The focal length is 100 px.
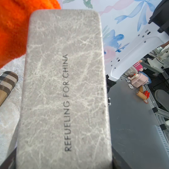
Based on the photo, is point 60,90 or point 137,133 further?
point 137,133

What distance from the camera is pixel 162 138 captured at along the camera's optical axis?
65.9cm

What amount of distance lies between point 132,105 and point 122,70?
365 millimetres

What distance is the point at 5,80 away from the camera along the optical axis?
313mm

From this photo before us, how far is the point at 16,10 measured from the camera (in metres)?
0.08

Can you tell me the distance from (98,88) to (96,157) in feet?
0.14

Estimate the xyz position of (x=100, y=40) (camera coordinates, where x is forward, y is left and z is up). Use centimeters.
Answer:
(9.0, -1.2, 3.4)

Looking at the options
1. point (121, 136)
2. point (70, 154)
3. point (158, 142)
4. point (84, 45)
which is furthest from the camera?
point (158, 142)

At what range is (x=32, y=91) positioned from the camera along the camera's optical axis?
0.230 feet

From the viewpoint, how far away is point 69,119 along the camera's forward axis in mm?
70

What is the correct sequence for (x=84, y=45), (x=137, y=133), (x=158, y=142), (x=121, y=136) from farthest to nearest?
(x=158, y=142), (x=137, y=133), (x=121, y=136), (x=84, y=45)

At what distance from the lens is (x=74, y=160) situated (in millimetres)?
64

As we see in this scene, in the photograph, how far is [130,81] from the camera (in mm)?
866

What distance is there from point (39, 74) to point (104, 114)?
2.19 inches

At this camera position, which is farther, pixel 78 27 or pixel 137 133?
pixel 137 133

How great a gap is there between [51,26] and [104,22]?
0.61 meters

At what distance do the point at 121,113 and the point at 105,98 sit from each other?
564 mm

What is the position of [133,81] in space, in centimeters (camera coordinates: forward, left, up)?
(84.2, -34.4, 1.7)

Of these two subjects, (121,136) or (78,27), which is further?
(121,136)

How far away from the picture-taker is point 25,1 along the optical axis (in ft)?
0.27

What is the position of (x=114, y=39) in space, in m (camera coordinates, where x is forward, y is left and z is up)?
(0.681, -0.174, 0.260)

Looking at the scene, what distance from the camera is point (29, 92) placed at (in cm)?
7.0
